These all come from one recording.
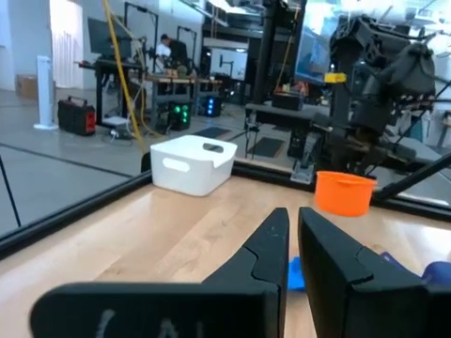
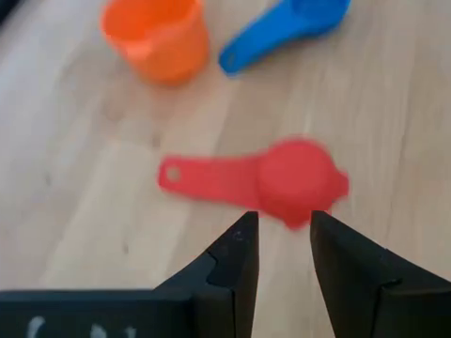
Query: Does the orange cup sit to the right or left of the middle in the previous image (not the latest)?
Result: right
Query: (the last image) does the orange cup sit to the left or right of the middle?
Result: left
